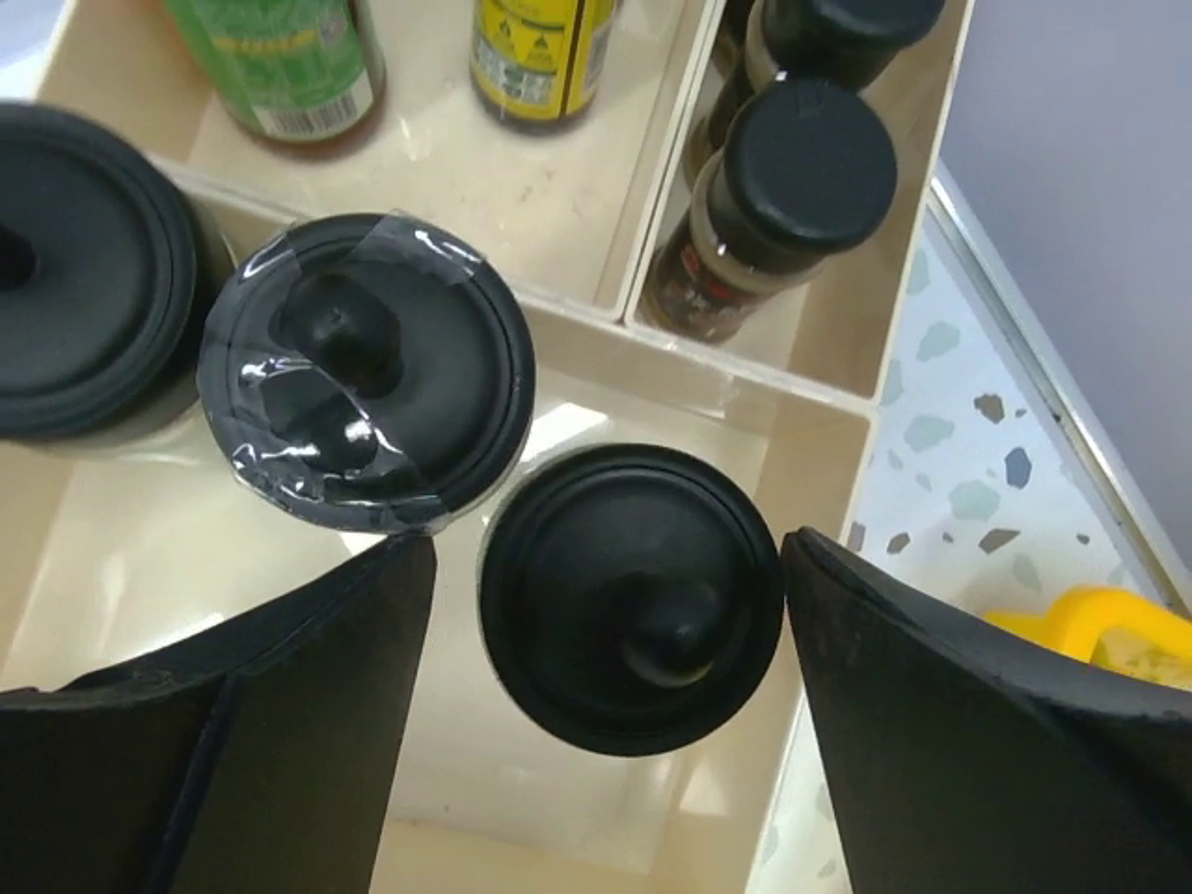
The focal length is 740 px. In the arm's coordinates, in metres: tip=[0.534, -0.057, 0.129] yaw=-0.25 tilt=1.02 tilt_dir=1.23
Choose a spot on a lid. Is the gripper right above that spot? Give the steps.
Lid: pixel (630, 578)
Where the gripper would land: (603, 546)
Offset right in the image ≈ 0.002 m
Offset up in the image ≈ -0.006 m
Image right, in the arm's axes = (cos(yaw), sin(yaw)) = (cos(-0.25), sin(-0.25)) = (0.969, -0.247)
Image up, in the arm's axes = (-sin(yaw), cos(yaw)) = (0.247, 0.969)
Move = offset right * image right + offset up * image up = 0.002 * (0.969, -0.247) + (-0.006) * (0.247, 0.969) = (0.000, -0.006) m
New position = tip + move = (0.534, -0.057) + (0.000, -0.006) = (0.534, -0.063) m
Length of the move = sqrt(0.000^2 + (-0.006)^2) = 0.006 m
Lined up (within 0.02 m)? 0.006 < 0.02, so yes
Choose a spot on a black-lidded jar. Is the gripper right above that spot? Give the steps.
Black-lidded jar: pixel (801, 185)
Where the gripper would land: (603, 546)
Offset right in the image ≈ 0.043 m
Offset up in the image ≈ 0.079 m
Image right, in the arm's axes = (cos(yaw), sin(yaw)) = (cos(-0.25), sin(-0.25)) = (0.969, -0.247)
Image up, in the arm's axes = (-sin(yaw), cos(yaw)) = (0.247, 0.969)
Move = offset right * image right + offset up * image up = 0.043 * (0.969, -0.247) + 0.079 * (0.247, 0.969) = (0.061, 0.066) m
New position = tip + move = (0.534, -0.057) + (0.061, 0.066) = (0.595, 0.009) m
Length of the move = sqrt(0.061^2 + 0.066^2) = 0.090 m
Lined up (within 0.02 m)? 0.090 >= 0.02, so no
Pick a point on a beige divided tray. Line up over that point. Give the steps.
Beige divided tray: pixel (138, 548)
Where the gripper would land: (603, 546)
Offset right in the image ≈ -0.136 m
Offset up in the image ≈ 0.002 m
Image right, in the arm's axes = (cos(yaw), sin(yaw)) = (cos(-0.25), sin(-0.25)) = (0.969, -0.247)
Image up, in the arm's axes = (-sin(yaw), cos(yaw)) = (0.247, 0.969)
Move = offset right * image right + offset up * image up = -0.136 * (0.969, -0.247) + 0.002 * (0.247, 0.969) = (-0.131, 0.036) m
New position = tip + move = (0.534, -0.057) + (-0.131, 0.036) = (0.403, -0.021) m
Length of the move = sqrt((-0.131)^2 + 0.036^2) = 0.136 m
Already lined up (within 0.02 m)? 0.136 >= 0.02, so no
